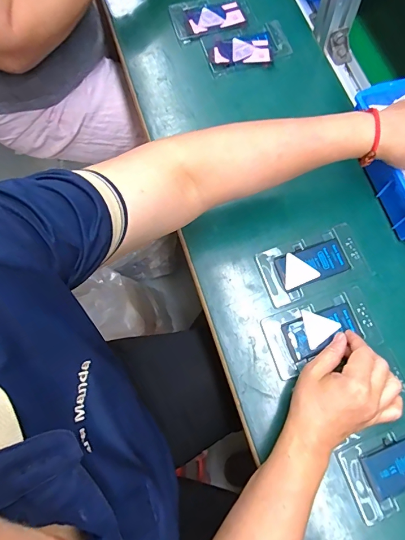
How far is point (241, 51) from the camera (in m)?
0.563
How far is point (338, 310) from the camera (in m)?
0.428
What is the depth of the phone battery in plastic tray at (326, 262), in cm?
46.2
